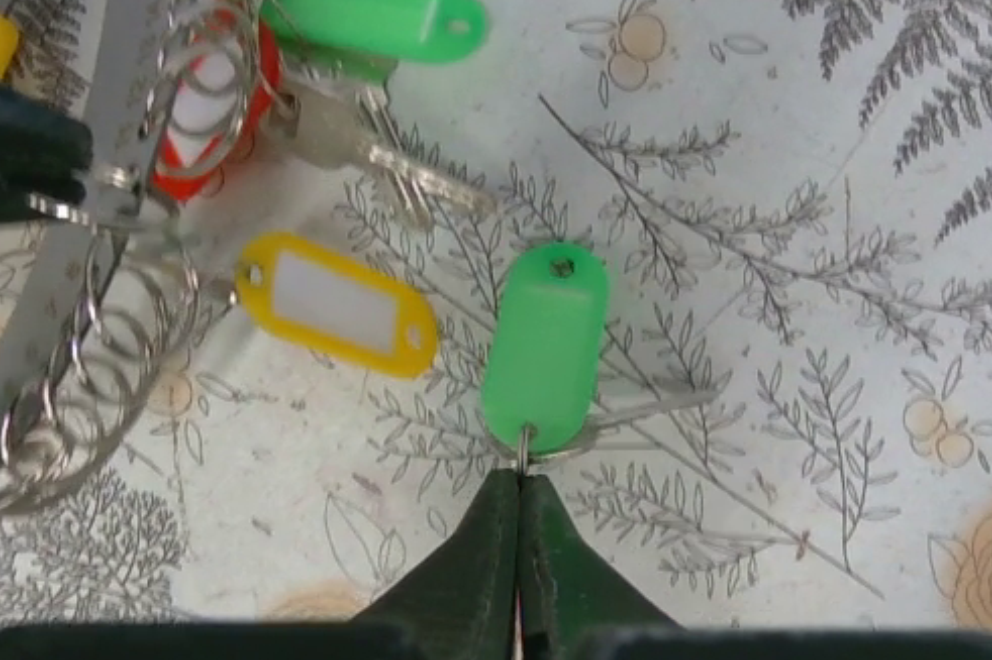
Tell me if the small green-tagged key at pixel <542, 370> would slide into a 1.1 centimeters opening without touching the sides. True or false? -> False
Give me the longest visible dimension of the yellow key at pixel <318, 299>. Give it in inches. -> 1.8 inches.
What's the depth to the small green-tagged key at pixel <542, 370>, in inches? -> Estimated at 6.2 inches.
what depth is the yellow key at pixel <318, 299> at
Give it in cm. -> Somewhere near 15.7 centimeters.
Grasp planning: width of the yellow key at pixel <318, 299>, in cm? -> That'd be about 2.0 centimeters.
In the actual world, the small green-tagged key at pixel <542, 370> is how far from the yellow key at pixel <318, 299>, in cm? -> Around 4.7 centimeters, point to point.
